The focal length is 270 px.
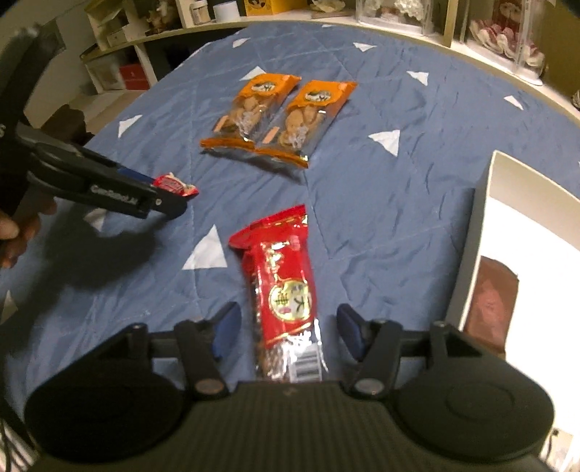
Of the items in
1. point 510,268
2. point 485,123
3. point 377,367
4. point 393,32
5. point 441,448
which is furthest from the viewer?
point 393,32

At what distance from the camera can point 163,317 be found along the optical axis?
18.1cm

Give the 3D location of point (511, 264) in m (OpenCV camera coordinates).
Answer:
(0.188, 0.015, 0.171)

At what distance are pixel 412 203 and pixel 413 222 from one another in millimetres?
19

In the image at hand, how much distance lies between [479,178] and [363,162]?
0.122 m

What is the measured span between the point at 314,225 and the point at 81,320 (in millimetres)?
221

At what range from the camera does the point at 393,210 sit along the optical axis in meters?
0.210

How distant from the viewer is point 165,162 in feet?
0.821

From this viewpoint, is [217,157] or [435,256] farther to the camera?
[217,157]

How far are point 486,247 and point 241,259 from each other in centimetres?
20.2

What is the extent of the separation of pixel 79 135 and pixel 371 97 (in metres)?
0.643

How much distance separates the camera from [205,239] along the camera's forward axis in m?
0.209

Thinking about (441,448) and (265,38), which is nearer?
(441,448)

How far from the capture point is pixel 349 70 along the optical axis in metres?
0.295

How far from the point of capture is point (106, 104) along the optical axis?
0.979 metres

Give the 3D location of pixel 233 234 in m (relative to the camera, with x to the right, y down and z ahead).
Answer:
(-0.041, -0.009, 0.196)

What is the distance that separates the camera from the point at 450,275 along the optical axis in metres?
0.181

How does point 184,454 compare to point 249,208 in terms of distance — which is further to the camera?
point 249,208

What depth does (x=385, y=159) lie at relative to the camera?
0.756 ft

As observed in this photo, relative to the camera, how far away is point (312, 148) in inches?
9.11

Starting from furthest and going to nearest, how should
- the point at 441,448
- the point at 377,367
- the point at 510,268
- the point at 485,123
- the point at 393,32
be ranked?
the point at 393,32 → the point at 485,123 → the point at 510,268 → the point at 377,367 → the point at 441,448

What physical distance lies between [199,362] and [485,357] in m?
0.083

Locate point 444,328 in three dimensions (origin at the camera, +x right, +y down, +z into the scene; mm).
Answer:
(55, 29, 82)
